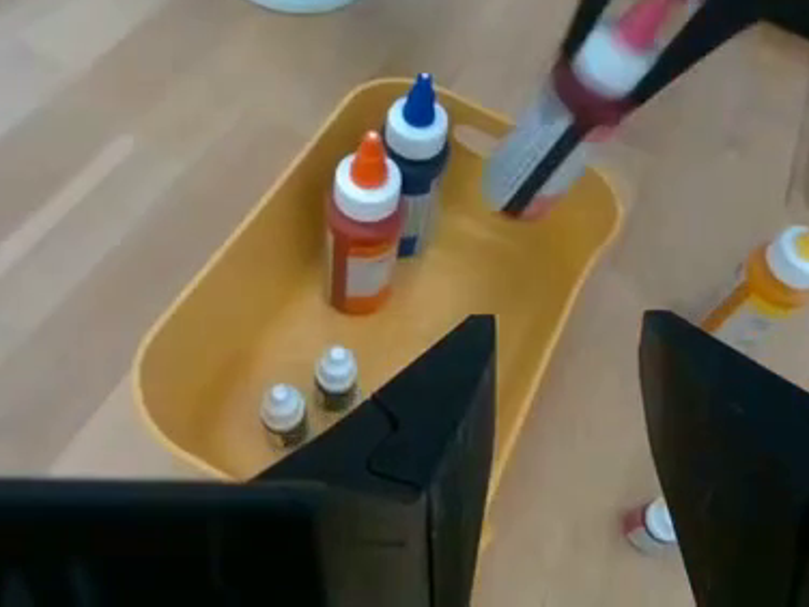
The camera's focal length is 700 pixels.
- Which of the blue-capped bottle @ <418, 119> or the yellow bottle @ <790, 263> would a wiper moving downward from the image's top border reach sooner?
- the blue-capped bottle
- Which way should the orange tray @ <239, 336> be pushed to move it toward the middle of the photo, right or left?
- right
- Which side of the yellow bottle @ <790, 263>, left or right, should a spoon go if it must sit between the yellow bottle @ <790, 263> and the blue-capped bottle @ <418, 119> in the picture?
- left
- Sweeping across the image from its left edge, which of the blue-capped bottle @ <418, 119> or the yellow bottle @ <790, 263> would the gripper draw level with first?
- the blue-capped bottle
